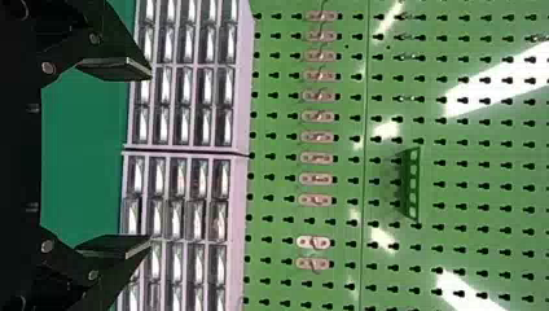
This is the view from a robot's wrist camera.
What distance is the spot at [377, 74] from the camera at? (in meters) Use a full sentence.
The depth of the spot at [377, 74] is 0.665 m.
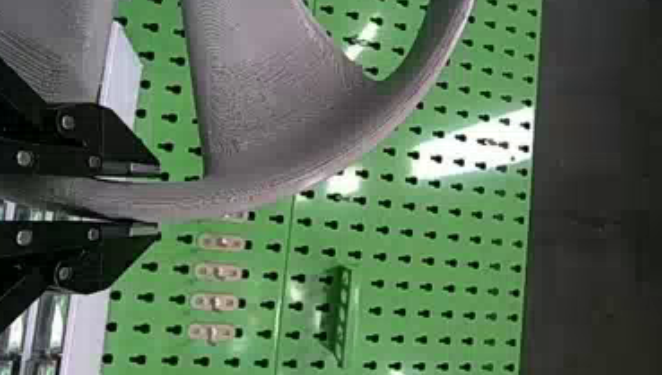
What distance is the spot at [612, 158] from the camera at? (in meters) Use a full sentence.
The depth of the spot at [612, 158] is 0.960 m.
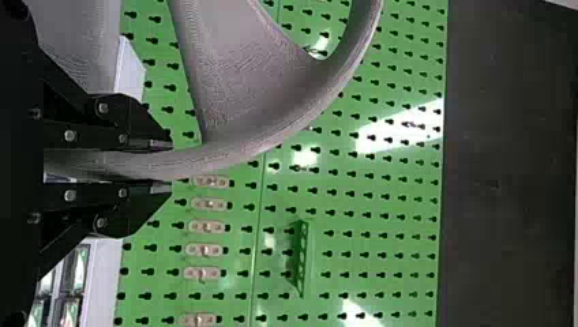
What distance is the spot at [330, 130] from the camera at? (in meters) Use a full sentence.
The depth of the spot at [330, 130] is 0.732 m.
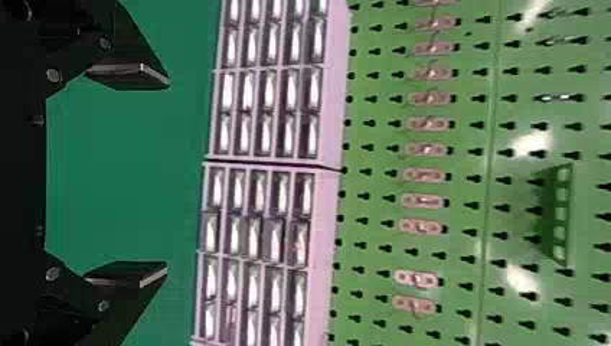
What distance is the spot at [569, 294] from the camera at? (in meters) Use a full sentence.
The depth of the spot at [569, 294] is 0.516 m.
